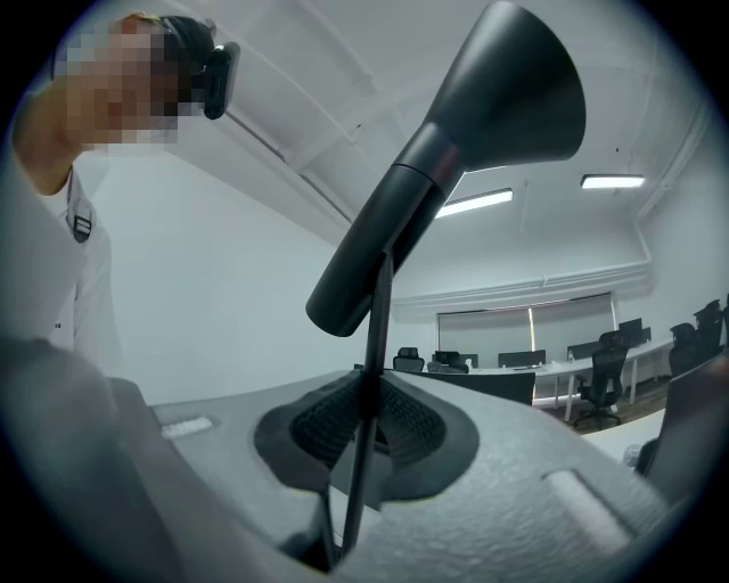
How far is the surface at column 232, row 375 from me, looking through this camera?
approximately 42.0in
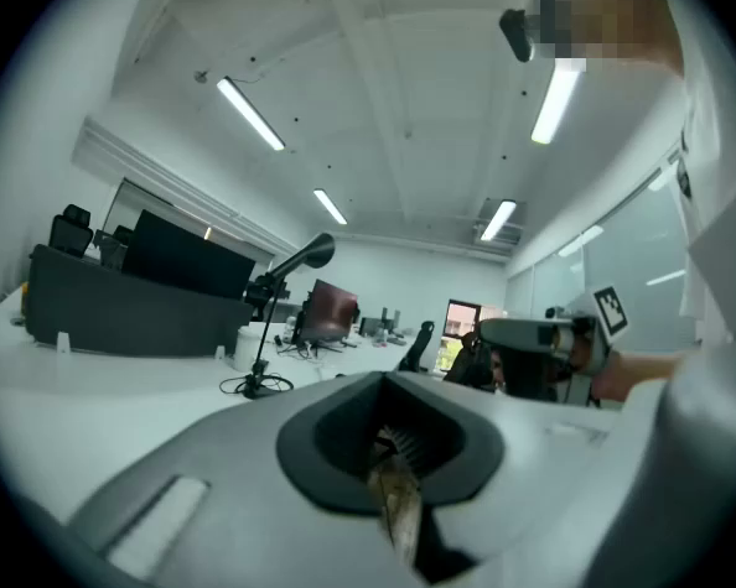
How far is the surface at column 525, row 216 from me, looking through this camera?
approximately 112.2in
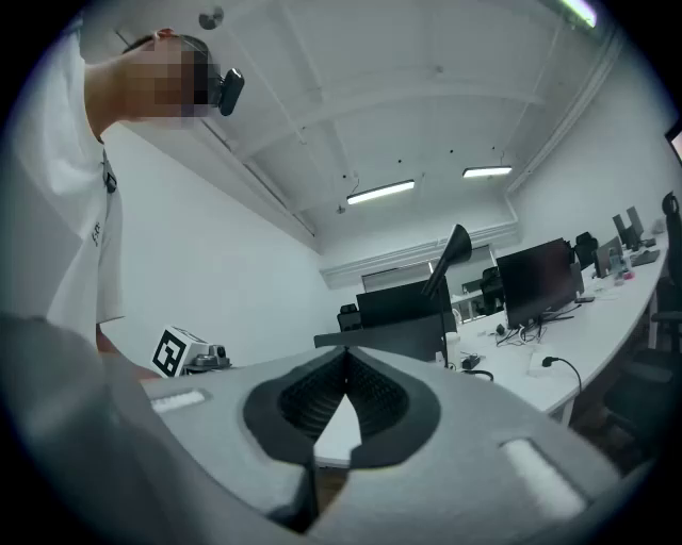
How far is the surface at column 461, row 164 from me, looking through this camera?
approximately 105.6in
